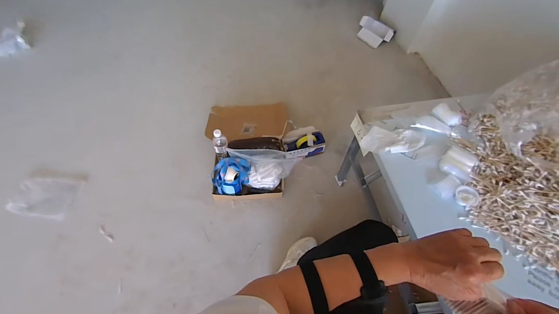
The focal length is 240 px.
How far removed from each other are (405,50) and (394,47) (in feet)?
0.242

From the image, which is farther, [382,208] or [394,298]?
[382,208]

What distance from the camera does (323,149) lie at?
47.74 inches

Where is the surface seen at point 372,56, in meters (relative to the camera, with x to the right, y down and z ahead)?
(0.633, -0.682, 1.638)

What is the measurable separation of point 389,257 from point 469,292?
10.0 centimetres

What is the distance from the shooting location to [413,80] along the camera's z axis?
1.451 m

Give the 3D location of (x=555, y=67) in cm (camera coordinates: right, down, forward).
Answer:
(91.7, -29.9, 80.3)

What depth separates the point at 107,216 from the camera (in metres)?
1.033

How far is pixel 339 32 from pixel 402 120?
1.245 m

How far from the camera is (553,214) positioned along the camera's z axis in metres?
0.560

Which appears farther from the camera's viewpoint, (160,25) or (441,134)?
(160,25)

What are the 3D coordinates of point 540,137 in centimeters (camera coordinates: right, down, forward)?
(71.9, -5.3, 66.5)

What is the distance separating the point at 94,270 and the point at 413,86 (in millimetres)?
1782

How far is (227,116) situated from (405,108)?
33.50 inches

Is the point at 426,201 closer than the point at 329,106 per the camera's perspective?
Yes

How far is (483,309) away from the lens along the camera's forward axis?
0.343m

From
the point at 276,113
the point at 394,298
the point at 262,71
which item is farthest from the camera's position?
the point at 262,71

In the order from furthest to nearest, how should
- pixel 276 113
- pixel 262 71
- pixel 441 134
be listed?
1. pixel 262 71
2. pixel 276 113
3. pixel 441 134

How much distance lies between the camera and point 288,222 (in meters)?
1.029

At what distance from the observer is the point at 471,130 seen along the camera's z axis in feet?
2.459

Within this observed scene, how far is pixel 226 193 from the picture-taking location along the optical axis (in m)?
1.032

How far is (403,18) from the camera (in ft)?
5.175

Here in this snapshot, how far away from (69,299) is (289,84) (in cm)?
148.2
